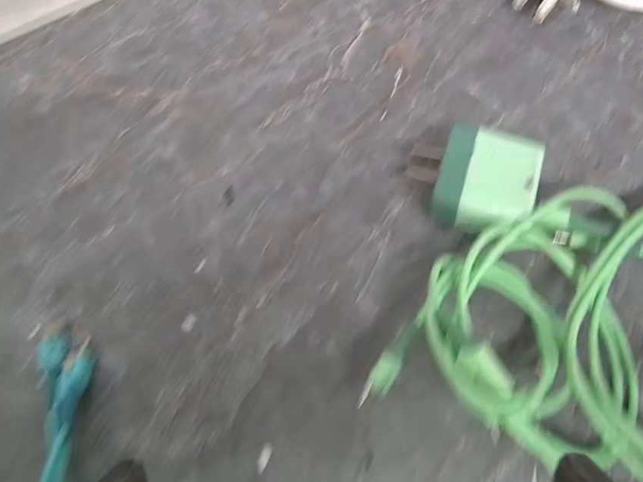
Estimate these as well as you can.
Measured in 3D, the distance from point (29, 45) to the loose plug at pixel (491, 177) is 30.6cm.
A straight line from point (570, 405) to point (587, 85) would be 15.6cm long.
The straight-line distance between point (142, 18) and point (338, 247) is 20.2cm.
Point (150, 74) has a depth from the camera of 31.5cm.
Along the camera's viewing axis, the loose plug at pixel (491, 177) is 22.8cm out.
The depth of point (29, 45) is 34.1cm.
